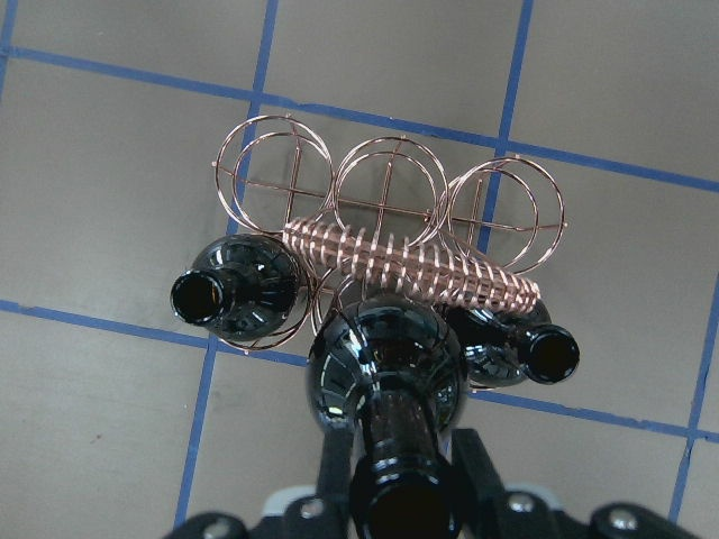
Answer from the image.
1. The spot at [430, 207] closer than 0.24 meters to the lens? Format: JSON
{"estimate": false}
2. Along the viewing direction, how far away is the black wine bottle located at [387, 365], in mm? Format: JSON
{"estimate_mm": 197}
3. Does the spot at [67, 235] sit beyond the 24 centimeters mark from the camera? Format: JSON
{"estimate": true}
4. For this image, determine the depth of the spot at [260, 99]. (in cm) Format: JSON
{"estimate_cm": 49}
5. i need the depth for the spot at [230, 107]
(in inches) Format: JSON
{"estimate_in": 19}
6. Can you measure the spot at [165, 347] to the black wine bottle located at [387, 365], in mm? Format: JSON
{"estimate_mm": 367}
